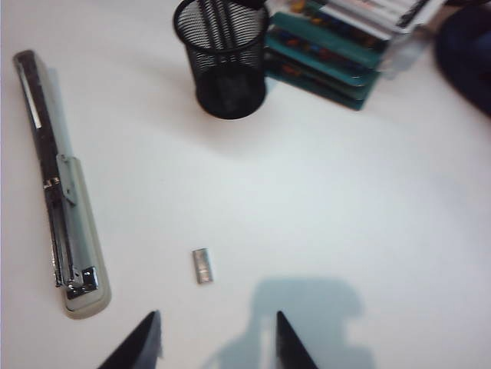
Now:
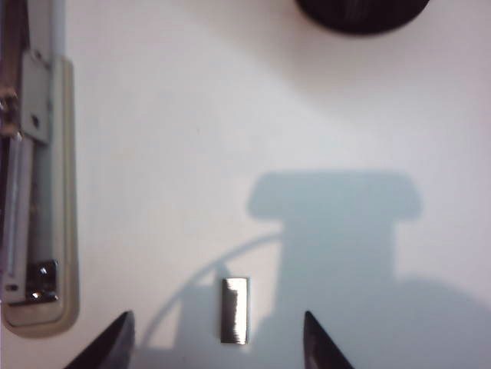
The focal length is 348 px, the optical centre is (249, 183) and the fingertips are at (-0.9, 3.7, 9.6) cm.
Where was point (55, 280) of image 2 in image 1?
[95, 277]
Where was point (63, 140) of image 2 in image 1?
[83, 200]
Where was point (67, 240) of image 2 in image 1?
[98, 254]
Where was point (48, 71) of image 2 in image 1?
[67, 165]
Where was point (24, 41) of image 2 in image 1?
[54, 150]
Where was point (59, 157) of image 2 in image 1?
[83, 210]
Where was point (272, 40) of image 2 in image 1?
[191, 126]
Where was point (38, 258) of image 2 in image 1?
[82, 268]
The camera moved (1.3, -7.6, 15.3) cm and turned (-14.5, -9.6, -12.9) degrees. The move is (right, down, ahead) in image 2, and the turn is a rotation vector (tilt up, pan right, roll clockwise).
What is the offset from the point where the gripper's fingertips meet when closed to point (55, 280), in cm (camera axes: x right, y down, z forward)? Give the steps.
Match in image 1: (95, 277)
Lens distortion: small
Without the rotation = (95, 277) rotated by (14.5, 9.6, 12.9) degrees = (157, 157)
Parallax in y = 157 - 280 = -123 px
Pixels from centre = 157 - 183 = -26 px
Depth = (focal length * move down - pixels from centre * move ahead) / parallax = (348 * (-7.6) - (-26) * 15.3) / (-123) = (-2644.8 - (-397.8)) / (-123) = -2247 / (-123) = 18.3 cm
Right of the camera = (x - centre x) * depth / focal length = (55 - 249) * 18.3 / 348 = -10.2 cm
Down from the camera = (y - centre y) * depth / focal length = (280 - 183) * 18.3 / 348 = 5.1 cm
Offset = (right, down, depth) - fingertips = (-10.2, 5.1, 18.3) - (-0.9, 3.7, 9.6) = (-9.3, 1.4, 8.7) cm
Between the fingers? no
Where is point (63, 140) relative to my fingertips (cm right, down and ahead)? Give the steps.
Match in image 1: (83, 200)
Lens distortion: small
Without the rotation = (83, 200) rotated by (14.5, 9.6, 12.9) degrees = (156, 83)
Parallax in x = 156 - 63 = 93 px
Pixels from centre = 156 - 249 = -93 px
Depth = (focal length * move right - pixels from centre * move ahead) / parallax = (348 * 1.3 - (-93) * 15.3) / 93 = (452.4 - (-1422.9)) / 93 = 1875.3 / 93 = 20.2 cm
Right of the camera = (x - centre x) * depth / focal length = (63 - 249) * 20.2 / 348 = -10.8 cm
Down from the camera = (y - centre y) * depth / focal length = (140 - 183) * 20.2 / 348 = -2.5 cm
Offset = (right, down, depth) - fingertips = (-10.8, -2.5, 20.2) - (-0.9, 3.7, 9.6) = (-9.9, -6.2, 10.6) cm
Between the fingers? no
